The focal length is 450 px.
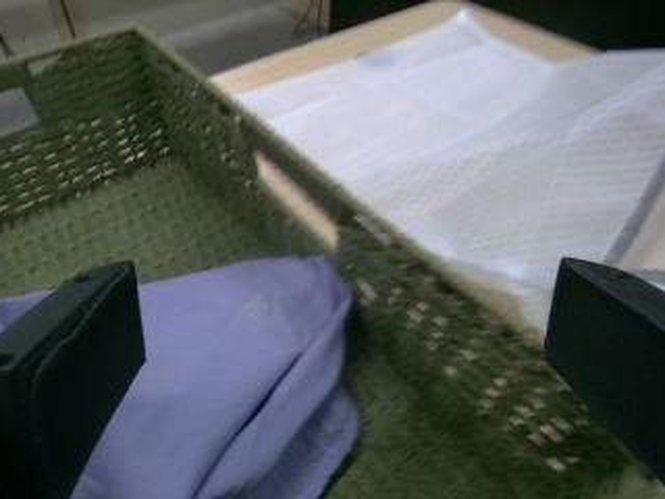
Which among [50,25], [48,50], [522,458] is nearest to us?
[522,458]

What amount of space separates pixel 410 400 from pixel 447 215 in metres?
0.171

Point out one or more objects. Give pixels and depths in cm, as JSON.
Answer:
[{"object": "basket", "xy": [202, 134], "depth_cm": 31.5}, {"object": "garment", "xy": [254, 352], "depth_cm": 21.5}]

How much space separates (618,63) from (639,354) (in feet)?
2.070

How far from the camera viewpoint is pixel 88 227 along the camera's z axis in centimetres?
33.2

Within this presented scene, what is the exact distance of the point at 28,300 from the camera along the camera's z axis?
0.217 meters

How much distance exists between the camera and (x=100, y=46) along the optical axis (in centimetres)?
30.3

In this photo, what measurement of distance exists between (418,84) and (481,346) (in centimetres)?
40.1

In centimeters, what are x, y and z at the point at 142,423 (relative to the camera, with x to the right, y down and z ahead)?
(-7.9, 7.2, 18.0)

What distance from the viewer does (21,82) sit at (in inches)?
11.17

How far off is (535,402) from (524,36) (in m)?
0.584

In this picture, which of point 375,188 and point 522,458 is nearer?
point 522,458

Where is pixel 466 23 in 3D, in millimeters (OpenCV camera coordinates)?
(175, -297, 606)

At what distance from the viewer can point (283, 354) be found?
0.215 m

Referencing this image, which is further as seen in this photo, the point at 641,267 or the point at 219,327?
the point at 641,267

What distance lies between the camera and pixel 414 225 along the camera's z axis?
14.46 inches

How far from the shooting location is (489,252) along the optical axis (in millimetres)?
356

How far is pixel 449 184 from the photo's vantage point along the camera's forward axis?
40.4 cm
